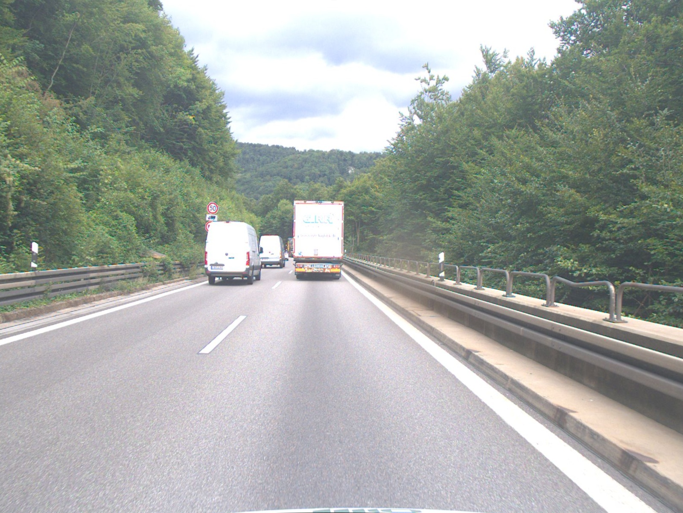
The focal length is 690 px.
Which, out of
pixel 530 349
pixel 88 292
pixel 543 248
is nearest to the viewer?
pixel 530 349

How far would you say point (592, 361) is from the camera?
715cm

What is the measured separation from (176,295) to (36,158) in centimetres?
635

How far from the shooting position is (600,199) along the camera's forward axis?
73.6 ft

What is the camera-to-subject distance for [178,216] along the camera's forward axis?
3747 centimetres

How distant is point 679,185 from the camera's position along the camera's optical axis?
48.9 feet

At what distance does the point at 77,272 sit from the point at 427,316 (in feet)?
32.8

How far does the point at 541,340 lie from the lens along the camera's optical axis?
8.76 m

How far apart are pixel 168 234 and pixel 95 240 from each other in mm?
12981

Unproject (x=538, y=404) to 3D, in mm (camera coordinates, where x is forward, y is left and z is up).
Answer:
(7073, -2008, -1439)

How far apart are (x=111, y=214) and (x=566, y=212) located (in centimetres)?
1703

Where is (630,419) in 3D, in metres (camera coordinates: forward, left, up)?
(6.01, -2.50, -1.34)

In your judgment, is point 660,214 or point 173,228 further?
point 173,228

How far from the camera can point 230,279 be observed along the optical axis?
97.9 feet

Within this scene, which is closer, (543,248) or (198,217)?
(543,248)

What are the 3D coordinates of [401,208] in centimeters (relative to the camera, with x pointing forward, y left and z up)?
(6850, -593, 453)

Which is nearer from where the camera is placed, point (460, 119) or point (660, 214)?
point (660, 214)

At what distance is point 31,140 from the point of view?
1976 centimetres

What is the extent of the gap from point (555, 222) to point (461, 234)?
18345 millimetres

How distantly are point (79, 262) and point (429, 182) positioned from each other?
4582cm

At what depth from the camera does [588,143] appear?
2098 cm

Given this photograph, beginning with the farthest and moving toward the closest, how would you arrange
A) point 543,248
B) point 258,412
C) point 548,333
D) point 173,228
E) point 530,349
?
point 173,228 > point 543,248 > point 530,349 > point 548,333 > point 258,412

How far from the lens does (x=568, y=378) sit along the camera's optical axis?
7915mm
